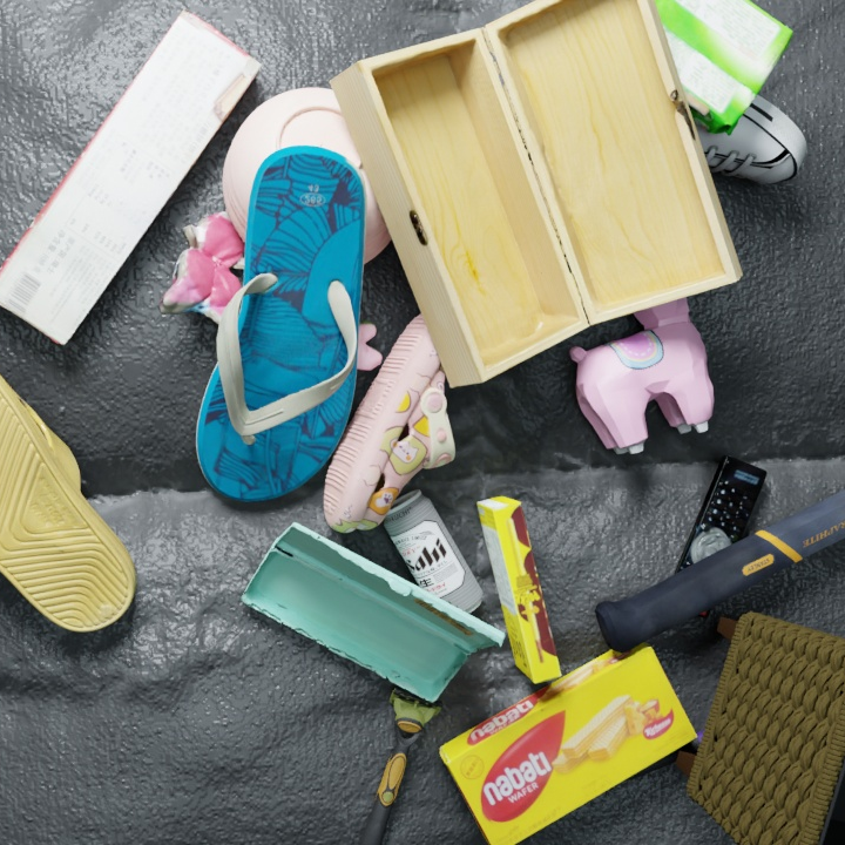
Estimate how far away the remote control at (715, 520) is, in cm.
93.8
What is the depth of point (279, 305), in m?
0.79
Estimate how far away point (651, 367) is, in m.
0.87
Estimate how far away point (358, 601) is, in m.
0.83
